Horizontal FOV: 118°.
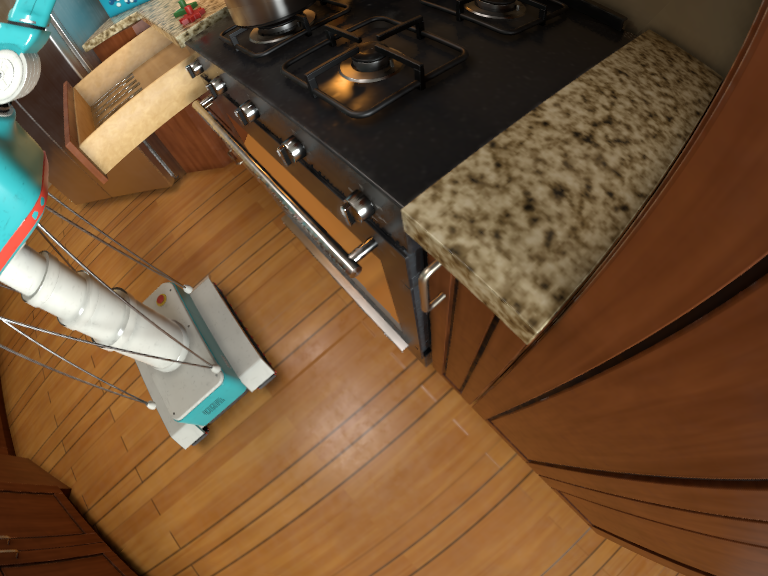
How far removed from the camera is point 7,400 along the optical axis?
1.346m

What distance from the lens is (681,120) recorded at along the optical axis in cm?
35.5

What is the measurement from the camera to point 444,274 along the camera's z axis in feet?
1.476

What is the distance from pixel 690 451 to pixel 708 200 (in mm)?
246

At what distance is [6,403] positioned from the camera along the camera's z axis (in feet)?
4.395

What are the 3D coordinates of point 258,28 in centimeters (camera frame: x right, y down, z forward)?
(-23.8, -49.3, 56.5)

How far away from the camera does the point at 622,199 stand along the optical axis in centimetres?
31.9

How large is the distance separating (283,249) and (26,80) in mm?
1134

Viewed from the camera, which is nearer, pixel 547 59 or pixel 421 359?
pixel 547 59

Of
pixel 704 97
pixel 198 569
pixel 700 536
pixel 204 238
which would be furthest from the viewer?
pixel 204 238

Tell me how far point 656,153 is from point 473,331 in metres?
0.345

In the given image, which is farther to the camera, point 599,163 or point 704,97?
point 704,97

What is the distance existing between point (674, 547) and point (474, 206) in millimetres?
624

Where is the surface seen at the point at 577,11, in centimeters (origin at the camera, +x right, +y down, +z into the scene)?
(37.5, -53.6, 51.8)

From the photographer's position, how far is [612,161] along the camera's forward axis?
33.9 centimetres

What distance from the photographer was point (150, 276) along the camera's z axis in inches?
58.72

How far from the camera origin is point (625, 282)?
0.191 meters

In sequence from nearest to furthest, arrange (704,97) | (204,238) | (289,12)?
(704,97), (289,12), (204,238)

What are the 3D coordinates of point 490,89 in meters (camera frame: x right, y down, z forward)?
(0.140, -0.262, 0.433)

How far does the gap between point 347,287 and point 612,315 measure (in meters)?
0.933

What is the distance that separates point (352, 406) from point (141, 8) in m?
1.609

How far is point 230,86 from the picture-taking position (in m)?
0.597

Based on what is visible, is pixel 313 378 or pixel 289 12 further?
pixel 313 378
